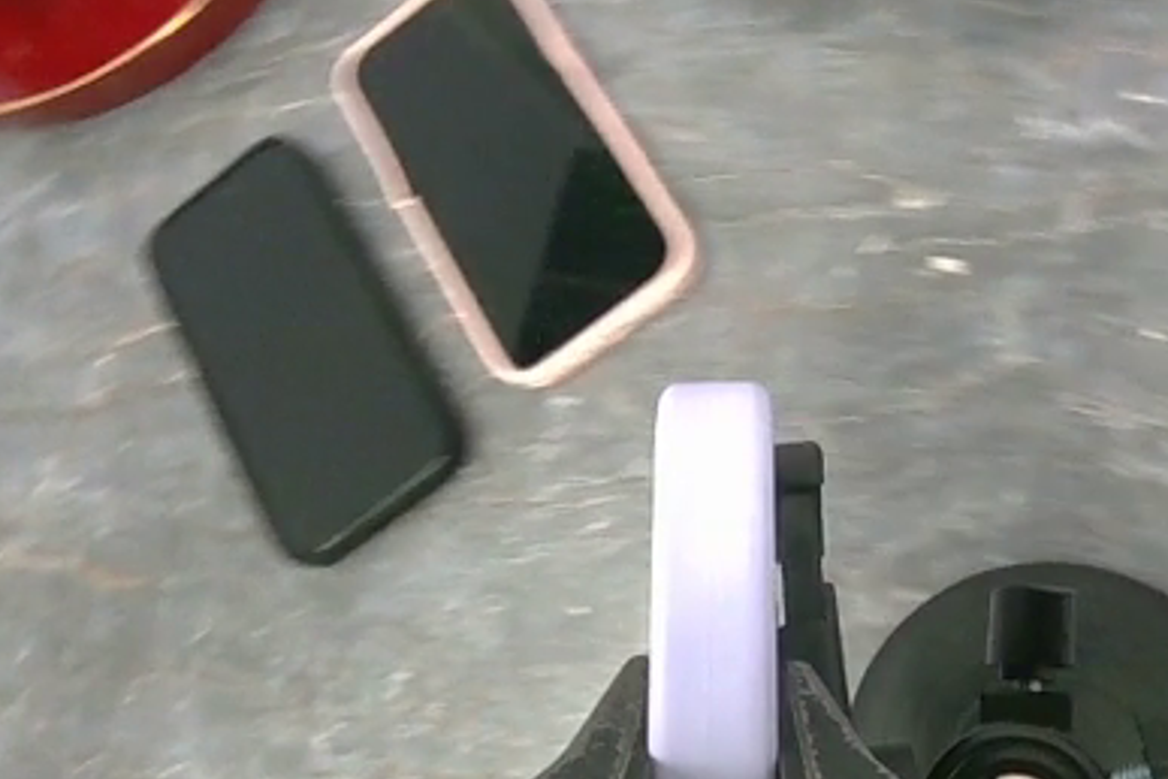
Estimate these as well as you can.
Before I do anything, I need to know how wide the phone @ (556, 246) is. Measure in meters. around 0.080 meters
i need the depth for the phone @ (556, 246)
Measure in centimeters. around 38.3 centimeters
